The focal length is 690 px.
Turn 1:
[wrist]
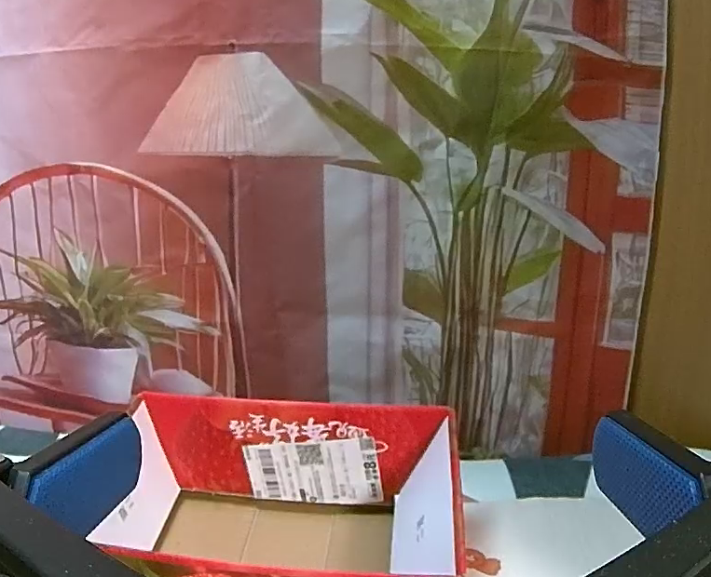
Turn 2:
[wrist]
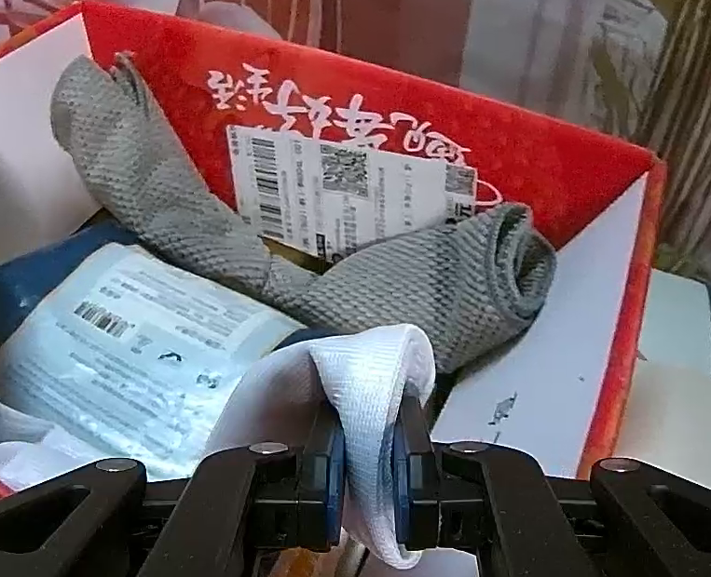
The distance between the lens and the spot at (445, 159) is 32 cm.
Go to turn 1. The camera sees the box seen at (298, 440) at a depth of 70 cm.
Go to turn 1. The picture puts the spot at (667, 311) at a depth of 85 cm.
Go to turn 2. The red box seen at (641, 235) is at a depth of 24 cm.
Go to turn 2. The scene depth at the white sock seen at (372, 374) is 13 cm.
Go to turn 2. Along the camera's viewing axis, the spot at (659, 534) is 7 cm out.
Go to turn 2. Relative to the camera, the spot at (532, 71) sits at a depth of 52 cm.
